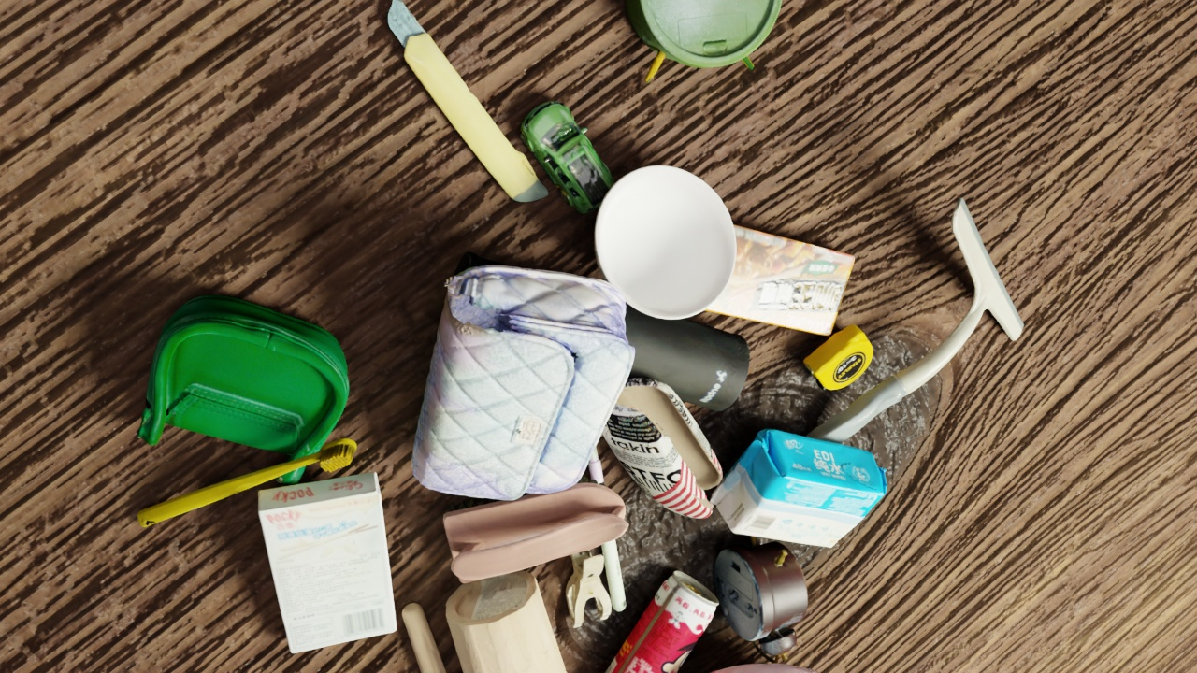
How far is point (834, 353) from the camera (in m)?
0.758
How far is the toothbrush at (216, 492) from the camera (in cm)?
61.2
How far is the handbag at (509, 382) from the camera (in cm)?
62.4
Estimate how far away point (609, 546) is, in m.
0.743
